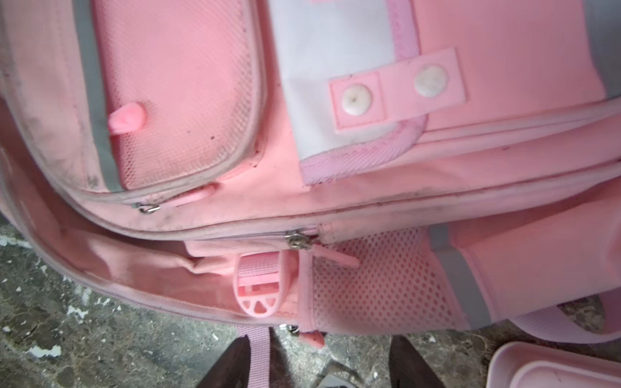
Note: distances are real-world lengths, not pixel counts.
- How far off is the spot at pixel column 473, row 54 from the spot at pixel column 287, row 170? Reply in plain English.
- Measured in 3D, the distance from the spot at pixel column 287, row 170 to the spot at pixel column 473, row 54 is 9.6 cm.
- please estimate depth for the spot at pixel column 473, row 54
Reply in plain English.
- Seen from the camera, the spot at pixel column 473, row 54 lies at a depth of 10.8 cm.
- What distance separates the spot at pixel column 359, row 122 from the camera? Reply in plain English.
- Along the camera's viewing axis, the spot at pixel column 359, row 122 is 11.2 cm out.
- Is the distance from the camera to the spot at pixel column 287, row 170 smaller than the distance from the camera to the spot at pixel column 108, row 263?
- Yes.
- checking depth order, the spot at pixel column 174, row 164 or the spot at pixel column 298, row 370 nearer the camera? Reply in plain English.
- Between the spot at pixel column 174, row 164 and the spot at pixel column 298, row 370, the one that comes first in depth is the spot at pixel column 174, row 164.
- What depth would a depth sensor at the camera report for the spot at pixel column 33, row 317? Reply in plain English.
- From the lens, the spot at pixel column 33, row 317 is about 20.9 cm away.
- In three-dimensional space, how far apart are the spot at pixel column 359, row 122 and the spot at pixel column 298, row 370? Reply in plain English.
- The segment joining the spot at pixel column 359, row 122 and the spot at pixel column 298, row 370 has a length of 16.2 cm.
